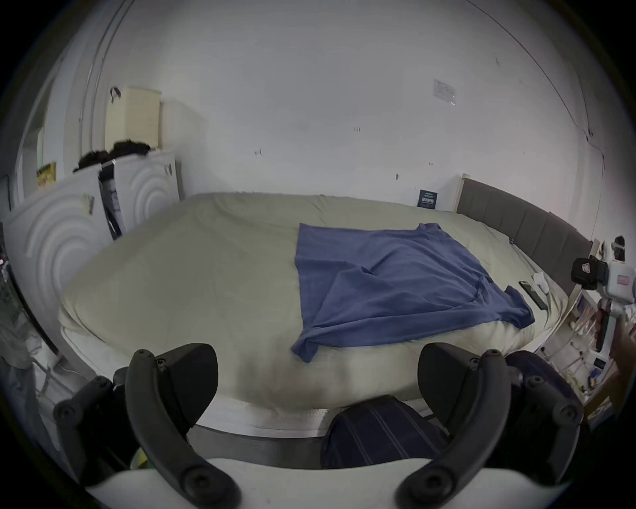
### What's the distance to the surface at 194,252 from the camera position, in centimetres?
Around 46.9cm

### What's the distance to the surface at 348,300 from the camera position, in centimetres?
Around 35.2cm

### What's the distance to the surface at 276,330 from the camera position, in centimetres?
Around 29.4cm

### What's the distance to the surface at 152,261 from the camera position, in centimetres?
Around 40.7cm

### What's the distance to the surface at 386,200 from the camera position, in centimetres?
Around 130.9cm

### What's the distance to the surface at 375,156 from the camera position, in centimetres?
Around 115.2cm

